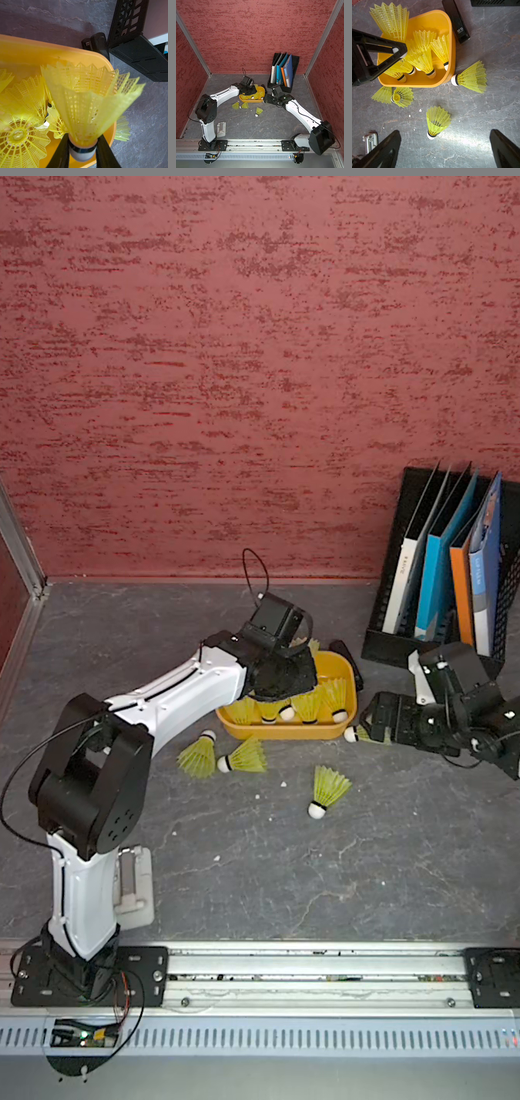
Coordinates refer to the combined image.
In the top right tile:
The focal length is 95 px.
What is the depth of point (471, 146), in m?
0.23
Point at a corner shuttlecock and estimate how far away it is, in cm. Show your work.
Position in the image: (470, 77)
Edge pixels: (465, 69), (478, 92)
Size in pixels = √((478 − 465)² + (92 − 69)²) = 26 px
True size ≈ 5.2 cm
Depth = focal length × true size ÷ size in pixels = 95 × 5.2 ÷ 26 = 19.0 cm
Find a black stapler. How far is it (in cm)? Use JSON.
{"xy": [457, 24], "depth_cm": 21.8}
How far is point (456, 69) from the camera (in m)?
0.25
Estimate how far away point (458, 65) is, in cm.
25.2
